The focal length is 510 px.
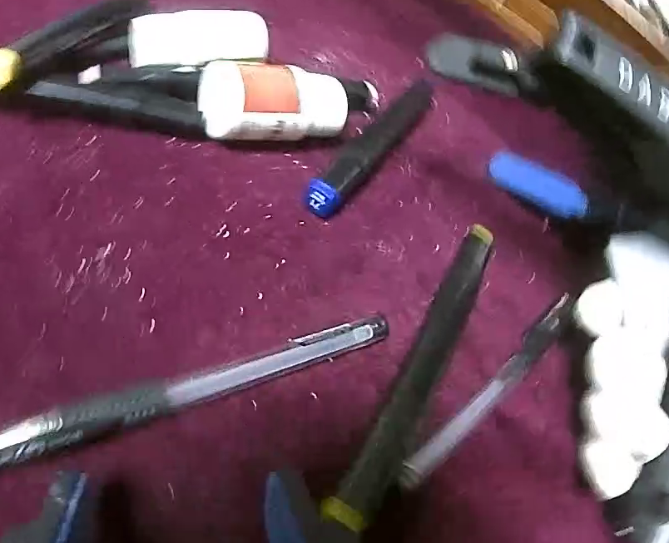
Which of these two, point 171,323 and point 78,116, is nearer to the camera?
point 171,323

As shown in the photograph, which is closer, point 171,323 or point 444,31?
point 171,323

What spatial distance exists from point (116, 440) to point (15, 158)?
0.126m

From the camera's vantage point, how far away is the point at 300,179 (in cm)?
21.6

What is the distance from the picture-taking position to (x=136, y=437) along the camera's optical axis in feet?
0.432

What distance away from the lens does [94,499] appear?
4.61 inches

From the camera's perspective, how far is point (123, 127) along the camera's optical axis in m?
0.203

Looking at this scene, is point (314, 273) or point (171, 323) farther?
point (314, 273)

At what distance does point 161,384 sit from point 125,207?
0.074m

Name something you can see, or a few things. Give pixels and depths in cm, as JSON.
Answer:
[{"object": "white bottle", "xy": [274, 100], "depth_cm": 20.4}]

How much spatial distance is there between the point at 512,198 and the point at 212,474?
0.210 meters

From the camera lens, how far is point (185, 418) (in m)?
0.140

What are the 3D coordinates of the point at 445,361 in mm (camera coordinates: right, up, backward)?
(40, -30, -177)

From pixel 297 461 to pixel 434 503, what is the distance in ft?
0.160

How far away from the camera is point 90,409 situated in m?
0.126

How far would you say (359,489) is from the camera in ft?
0.456

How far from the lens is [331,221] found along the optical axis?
0.207 metres

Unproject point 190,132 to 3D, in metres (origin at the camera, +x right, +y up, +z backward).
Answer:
(-0.058, 0.060, -0.207)
